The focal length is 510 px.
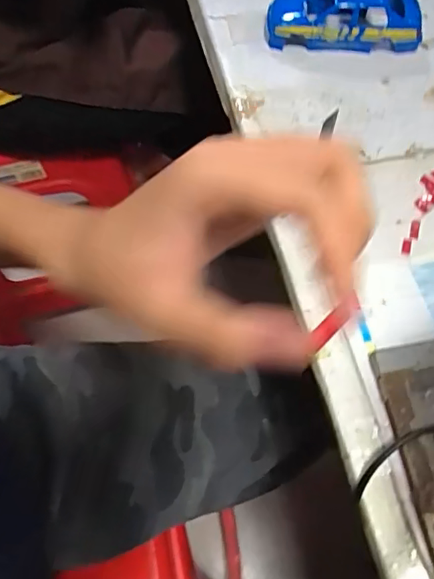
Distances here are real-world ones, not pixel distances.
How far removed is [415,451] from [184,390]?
26.4cm

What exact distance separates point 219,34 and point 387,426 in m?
0.349

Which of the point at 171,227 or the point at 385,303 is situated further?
the point at 385,303

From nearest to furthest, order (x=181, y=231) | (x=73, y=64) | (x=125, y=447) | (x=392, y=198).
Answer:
(x=181, y=231)
(x=392, y=198)
(x=125, y=447)
(x=73, y=64)

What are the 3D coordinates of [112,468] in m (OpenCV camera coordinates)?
(-0.084, 0.148, 0.456)

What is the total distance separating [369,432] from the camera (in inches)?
10.92

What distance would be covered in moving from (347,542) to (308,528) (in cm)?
6.7

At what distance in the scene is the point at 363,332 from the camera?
0.299 metres

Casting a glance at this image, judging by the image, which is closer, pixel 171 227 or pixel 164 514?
pixel 171 227

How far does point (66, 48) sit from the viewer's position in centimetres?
60.2

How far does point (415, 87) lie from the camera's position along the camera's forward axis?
388 millimetres

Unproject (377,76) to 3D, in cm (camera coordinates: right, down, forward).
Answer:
(12.9, -17.1, 38.8)

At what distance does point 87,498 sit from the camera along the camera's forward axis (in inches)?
17.52

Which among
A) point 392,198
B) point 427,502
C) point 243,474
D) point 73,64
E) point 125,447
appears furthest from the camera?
point 73,64

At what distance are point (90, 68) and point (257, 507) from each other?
749 millimetres

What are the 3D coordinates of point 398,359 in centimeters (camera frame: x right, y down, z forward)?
(10.1, 3.8, 27.9)

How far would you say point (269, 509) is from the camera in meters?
0.921

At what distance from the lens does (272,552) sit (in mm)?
906

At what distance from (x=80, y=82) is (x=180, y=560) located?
0.541 meters

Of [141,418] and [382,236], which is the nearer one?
[382,236]

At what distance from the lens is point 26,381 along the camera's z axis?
18.65 inches

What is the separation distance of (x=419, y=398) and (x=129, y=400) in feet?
0.903

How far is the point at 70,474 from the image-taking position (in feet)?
1.464
